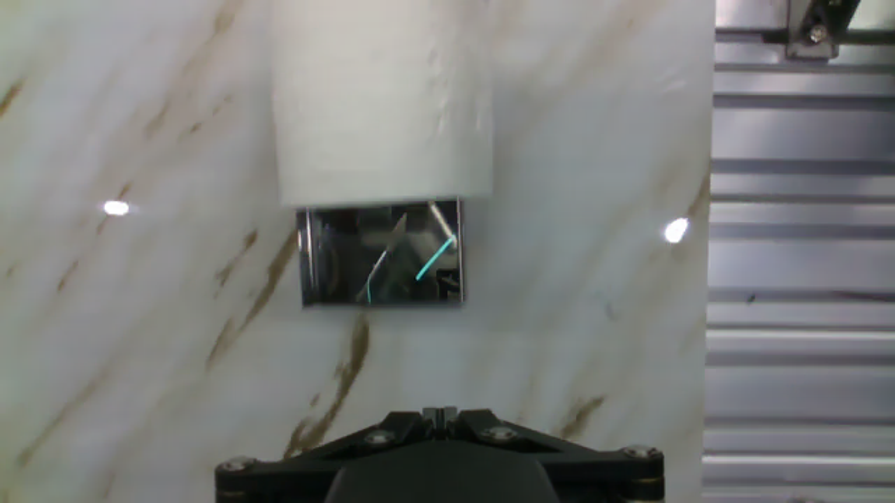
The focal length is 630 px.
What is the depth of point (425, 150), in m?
0.29
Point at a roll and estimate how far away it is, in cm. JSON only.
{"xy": [383, 119], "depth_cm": 28.6}
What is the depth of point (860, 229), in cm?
39.7
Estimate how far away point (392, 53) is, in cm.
28.4
